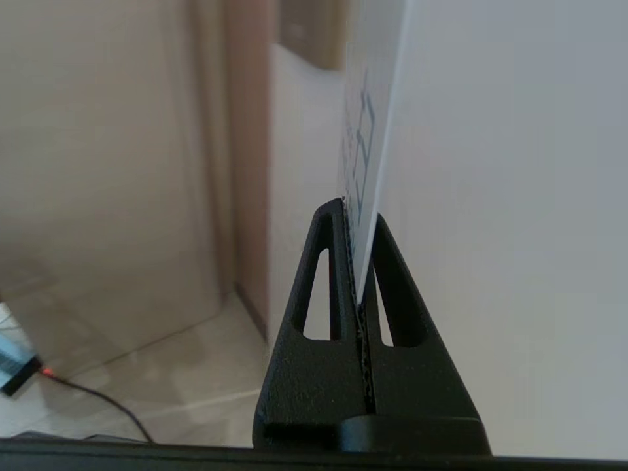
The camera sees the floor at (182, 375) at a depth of 1048 mm.
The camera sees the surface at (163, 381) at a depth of 1034 mm.
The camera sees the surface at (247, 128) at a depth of 794 mm.
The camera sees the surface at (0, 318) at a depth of 1074 mm.
